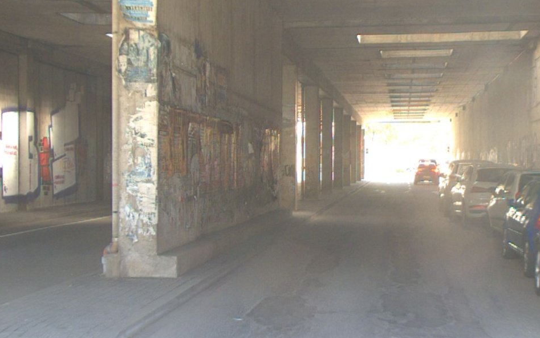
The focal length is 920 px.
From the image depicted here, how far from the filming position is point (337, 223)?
23518mm

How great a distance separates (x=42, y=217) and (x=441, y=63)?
16.1m

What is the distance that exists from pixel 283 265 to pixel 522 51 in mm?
18358

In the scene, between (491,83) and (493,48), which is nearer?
(493,48)

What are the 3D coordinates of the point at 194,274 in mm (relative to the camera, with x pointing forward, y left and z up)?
(12145, 972, -1316)

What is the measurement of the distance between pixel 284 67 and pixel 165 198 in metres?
15.9

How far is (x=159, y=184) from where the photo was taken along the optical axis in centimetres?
1184

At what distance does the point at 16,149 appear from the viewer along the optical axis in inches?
1126

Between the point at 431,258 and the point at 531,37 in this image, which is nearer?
the point at 431,258

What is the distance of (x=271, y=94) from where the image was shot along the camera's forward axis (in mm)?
22156

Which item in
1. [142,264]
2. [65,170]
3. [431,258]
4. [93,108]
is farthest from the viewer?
[93,108]

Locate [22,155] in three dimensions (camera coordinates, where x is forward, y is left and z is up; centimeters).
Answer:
(2881, 749, 41)

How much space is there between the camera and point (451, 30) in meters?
24.9

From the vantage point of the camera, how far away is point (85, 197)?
3447 cm

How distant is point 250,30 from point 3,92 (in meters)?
11.4

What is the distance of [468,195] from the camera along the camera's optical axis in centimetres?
2218

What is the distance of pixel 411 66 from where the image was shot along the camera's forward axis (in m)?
35.0

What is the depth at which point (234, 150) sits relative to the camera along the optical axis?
56.0ft

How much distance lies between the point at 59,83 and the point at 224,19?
56.3ft

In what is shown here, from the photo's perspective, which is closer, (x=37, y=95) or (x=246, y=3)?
(x=246, y=3)

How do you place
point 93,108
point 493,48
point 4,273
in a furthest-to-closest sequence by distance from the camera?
point 93,108, point 493,48, point 4,273

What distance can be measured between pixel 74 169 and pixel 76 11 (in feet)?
38.0

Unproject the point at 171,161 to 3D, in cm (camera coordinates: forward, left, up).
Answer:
(1237, 129, 10)
